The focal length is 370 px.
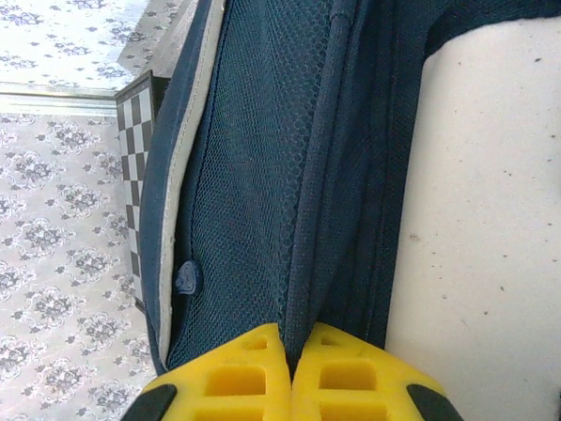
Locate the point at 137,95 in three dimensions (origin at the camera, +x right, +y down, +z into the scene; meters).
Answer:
(-0.196, -0.158, 0.504)

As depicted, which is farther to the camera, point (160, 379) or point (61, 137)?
point (61, 137)

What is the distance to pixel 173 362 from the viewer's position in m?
0.131

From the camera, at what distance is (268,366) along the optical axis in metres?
0.070

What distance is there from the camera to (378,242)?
0.100 meters

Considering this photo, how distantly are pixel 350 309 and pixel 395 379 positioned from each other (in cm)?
3.2

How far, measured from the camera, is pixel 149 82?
464 millimetres

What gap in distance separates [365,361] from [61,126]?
0.729 meters

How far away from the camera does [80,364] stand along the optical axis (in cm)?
60.0

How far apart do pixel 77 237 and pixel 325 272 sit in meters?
0.657

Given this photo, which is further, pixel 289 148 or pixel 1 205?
pixel 1 205

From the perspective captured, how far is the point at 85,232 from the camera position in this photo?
643 mm

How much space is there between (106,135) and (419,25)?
70.1cm

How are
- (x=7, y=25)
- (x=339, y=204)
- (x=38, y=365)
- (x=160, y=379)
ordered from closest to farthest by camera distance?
(x=160, y=379) < (x=339, y=204) < (x=7, y=25) < (x=38, y=365)

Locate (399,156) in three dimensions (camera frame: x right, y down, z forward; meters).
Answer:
(0.033, -0.015, 0.101)

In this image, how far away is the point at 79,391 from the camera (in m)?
0.592

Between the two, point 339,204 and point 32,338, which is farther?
point 32,338

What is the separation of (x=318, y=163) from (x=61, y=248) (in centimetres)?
66.1

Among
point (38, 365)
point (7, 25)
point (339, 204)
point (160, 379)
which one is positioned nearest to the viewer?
point (160, 379)

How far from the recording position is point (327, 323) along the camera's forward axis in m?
0.093

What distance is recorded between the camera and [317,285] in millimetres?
82

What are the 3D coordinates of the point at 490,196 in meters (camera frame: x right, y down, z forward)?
(0.046, -0.003, 0.079)

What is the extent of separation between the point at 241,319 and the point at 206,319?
0.059ft
